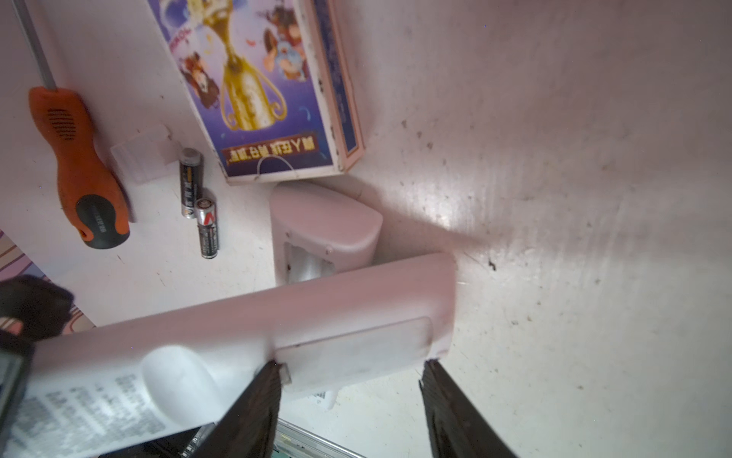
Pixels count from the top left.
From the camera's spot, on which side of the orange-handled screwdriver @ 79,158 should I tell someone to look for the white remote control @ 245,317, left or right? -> Right
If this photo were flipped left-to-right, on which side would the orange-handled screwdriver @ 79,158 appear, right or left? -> Right
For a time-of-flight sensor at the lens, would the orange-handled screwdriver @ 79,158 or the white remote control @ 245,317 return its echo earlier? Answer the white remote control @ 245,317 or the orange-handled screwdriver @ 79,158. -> The white remote control
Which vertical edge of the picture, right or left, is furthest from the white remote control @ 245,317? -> Right
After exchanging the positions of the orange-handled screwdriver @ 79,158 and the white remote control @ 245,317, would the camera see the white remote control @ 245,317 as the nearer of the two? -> No
